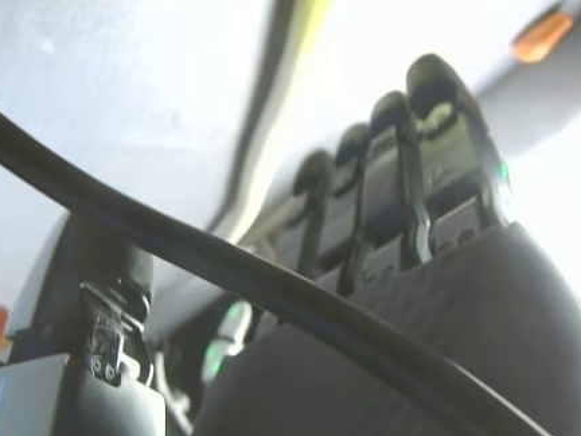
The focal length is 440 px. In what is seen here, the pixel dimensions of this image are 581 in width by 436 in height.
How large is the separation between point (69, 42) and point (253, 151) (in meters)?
0.17

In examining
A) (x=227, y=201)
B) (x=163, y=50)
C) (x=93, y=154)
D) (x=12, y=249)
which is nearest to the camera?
(x=163, y=50)

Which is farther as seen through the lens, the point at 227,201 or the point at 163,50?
the point at 227,201

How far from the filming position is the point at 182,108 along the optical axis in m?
0.23

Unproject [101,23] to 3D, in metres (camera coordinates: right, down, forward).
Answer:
(-0.069, -0.071, 0.160)

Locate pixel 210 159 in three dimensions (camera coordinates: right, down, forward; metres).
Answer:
(-0.056, -0.041, 0.305)

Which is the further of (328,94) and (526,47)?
(526,47)

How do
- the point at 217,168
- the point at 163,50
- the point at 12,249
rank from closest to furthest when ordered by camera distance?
1. the point at 163,50
2. the point at 12,249
3. the point at 217,168

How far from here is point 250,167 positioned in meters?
0.33

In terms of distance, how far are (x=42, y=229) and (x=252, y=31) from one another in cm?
17.8

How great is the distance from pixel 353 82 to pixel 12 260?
0.26 metres

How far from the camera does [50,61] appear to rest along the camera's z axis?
0.16 meters

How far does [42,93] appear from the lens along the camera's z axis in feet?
0.57

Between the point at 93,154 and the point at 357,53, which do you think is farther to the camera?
the point at 357,53

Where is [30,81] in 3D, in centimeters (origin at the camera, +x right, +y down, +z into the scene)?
(-9.9, -5.2, 16.7)

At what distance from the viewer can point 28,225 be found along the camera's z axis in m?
0.26

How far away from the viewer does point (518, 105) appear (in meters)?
0.51

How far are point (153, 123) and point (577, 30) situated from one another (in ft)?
1.54

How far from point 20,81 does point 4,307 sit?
25.1 centimetres

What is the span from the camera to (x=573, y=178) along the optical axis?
50.1cm

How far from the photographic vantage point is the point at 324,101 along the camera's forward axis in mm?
312

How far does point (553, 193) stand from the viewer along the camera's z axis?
516mm

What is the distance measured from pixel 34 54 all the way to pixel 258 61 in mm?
107
